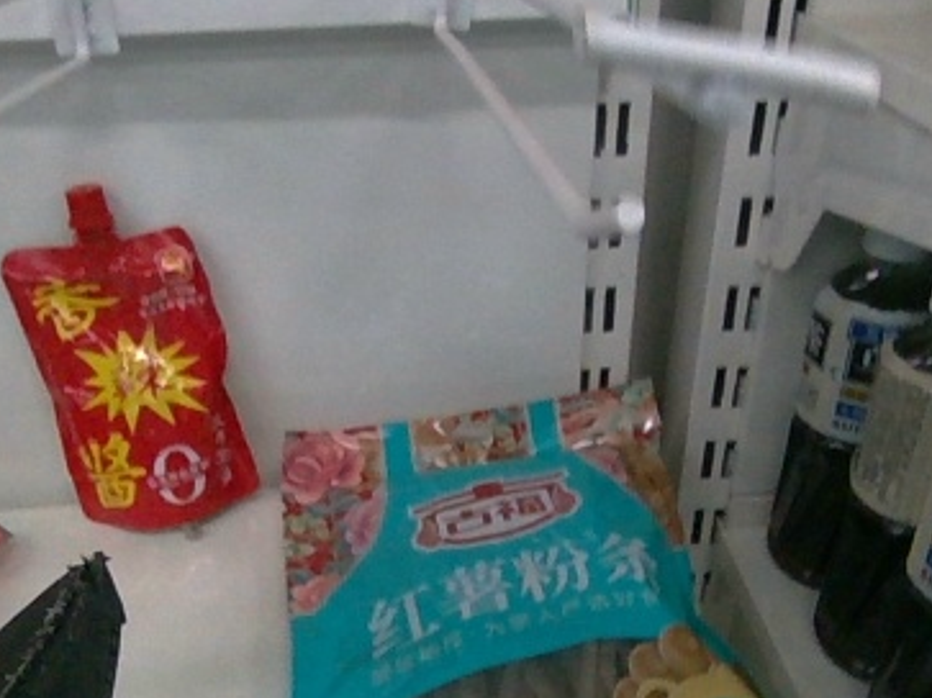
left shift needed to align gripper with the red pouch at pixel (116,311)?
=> Yes.
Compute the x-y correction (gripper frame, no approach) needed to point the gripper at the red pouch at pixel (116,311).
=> 163 millimeters to the left, 153 millimeters down.
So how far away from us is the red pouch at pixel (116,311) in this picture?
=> 489 millimeters.
